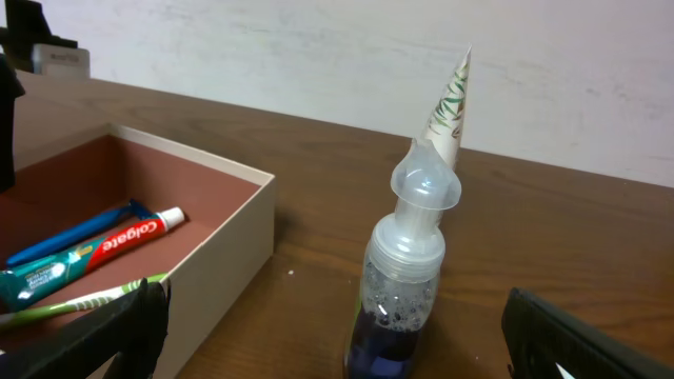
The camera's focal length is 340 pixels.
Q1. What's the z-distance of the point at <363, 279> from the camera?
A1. 19.6 cm

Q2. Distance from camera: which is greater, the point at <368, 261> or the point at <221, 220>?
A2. the point at <221, 220>

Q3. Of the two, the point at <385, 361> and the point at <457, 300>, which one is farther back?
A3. the point at <457, 300>

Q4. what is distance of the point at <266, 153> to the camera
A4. 50.3 cm

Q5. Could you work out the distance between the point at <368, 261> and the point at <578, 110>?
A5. 51.8 cm

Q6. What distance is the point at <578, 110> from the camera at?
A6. 52.4 cm

